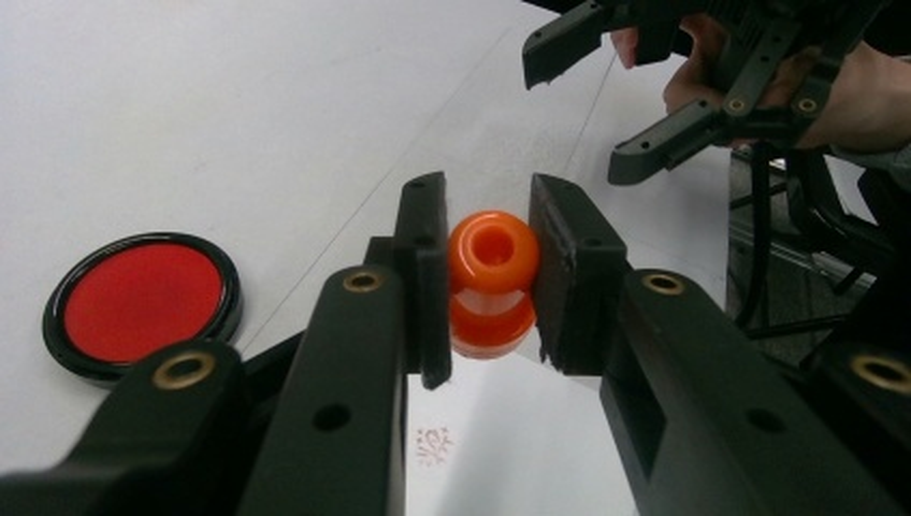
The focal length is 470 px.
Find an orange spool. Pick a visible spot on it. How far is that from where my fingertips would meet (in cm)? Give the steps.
Where the fingertips would meet: at (476, 237), depth ≈ 10.8 cm
Orange spool: at (490, 241), depth ≈ 10.4 cm
Ahead = object depth − fingertip depth = 10.4 − 10.8 = -0.4 cm
Right of the fingertips ≈ 0.3 cm
Down from the fingertips ≈ 0.1 cm
Total distance = √(ahead² + right² + down²) = √((-0.4)² + 0.3² + 0.1²) = 0.5 cm
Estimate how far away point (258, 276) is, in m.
0.214
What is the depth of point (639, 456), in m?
0.071
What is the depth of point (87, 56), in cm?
28.5
